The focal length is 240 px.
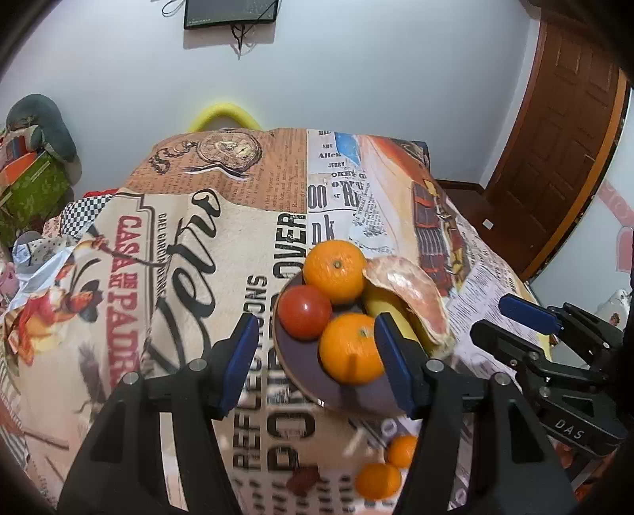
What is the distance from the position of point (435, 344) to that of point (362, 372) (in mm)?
81

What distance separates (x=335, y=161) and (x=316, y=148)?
0.203ft

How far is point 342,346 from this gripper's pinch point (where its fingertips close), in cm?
6.6

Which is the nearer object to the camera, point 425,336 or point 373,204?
point 425,336

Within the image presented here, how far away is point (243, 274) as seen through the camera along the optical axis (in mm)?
274

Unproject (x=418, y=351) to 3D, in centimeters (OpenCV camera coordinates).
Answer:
(3.9, 3.7, 8.4)

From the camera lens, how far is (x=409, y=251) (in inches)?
13.32

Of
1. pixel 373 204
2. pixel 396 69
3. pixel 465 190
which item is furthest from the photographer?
pixel 465 190

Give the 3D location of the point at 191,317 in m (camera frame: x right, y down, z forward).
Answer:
(-0.129, 0.064, 0.221)

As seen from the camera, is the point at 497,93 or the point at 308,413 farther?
the point at 497,93

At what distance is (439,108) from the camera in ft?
3.997

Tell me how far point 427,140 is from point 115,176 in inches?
76.81

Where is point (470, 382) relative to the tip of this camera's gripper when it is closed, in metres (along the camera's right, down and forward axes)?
(0.054, 0.010, -0.067)

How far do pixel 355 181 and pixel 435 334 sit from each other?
1.001ft

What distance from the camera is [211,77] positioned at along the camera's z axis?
81.3 centimetres

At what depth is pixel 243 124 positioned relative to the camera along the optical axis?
102.5 cm

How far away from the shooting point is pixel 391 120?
123.6 cm

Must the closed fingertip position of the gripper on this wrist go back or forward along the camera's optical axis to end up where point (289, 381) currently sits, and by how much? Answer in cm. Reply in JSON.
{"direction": "forward", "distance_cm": 6.8}

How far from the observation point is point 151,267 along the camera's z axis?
0.249 m

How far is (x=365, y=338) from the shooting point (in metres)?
0.184

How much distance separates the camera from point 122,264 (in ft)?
0.747

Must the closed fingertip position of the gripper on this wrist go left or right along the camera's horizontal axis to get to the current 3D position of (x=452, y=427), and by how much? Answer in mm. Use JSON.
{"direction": "right", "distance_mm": 37}

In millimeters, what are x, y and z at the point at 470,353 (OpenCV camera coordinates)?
(185, 119, 236)

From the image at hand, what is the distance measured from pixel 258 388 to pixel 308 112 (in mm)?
1244

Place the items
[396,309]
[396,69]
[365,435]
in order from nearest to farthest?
[365,435] < [396,309] < [396,69]

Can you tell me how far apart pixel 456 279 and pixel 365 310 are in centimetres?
16.3

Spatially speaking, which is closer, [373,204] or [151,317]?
[151,317]
